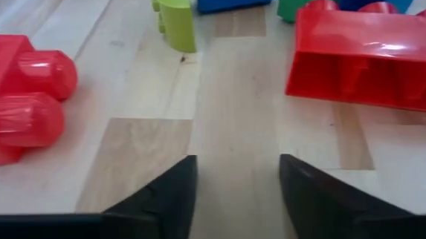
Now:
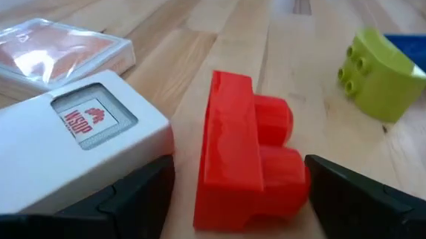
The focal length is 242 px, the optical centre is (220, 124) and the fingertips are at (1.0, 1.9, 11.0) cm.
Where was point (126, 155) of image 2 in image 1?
out of view
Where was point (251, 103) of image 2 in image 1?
[9, 60]
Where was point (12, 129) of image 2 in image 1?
out of view
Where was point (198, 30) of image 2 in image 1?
out of view
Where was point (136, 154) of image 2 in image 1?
out of view
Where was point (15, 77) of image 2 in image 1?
out of view
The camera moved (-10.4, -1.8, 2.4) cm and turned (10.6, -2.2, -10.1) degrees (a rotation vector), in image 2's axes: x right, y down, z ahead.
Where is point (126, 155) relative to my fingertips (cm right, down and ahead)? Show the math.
Same point in image 1: out of view, so can't triangulate
Depth by eye ~ 9.5 cm
Right of the camera = (x - centre x) * depth / focal length = (126 - 220) * 9.5 / 242 = -3.7 cm
Down from the camera = (y - centre y) * depth / focal length = (155 - 124) * 9.5 / 242 = 1.2 cm
Offset = (right, down, depth) - fingertips = (-3.7, 1.2, 9.5) - (1.0, 1.9, 11.0) = (-4.7, -0.7, -1.5) cm
Between the fingers? maybe
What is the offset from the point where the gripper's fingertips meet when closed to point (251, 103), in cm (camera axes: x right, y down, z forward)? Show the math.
Same point in image 1: (9, 60)
Lens distortion: small
With the camera's turn undone = (9, 60) rotated by (-10.6, 2.2, 10.1) degrees = (43, 75)
Disparity in x = 43 - 251 = -208 px
Pixels from centre = 43 - 220 = -177 px
Depth = (focal length * move right - pixels from centre * move ahead) / disparity = (242 * (-10.4) - (-177) * 2.4) / (-208) = (-2516.8 - (-424.8)) / (-208) = -2092 / (-208) = 10.1 cm
Right of the camera = (x - centre x) * depth / focal length = (251 - 220) * 10.1 / 242 = 1.3 cm
Down from the camera = (y - centre y) * depth / focal length = (103 - 124) * 10.1 / 242 = -0.9 cm
Offset = (right, down, depth) - fingertips = (1.3, -0.9, 10.1) - (1.0, 1.9, 11.0) = (0.3, -2.8, -0.9) cm
Between the fingers? no
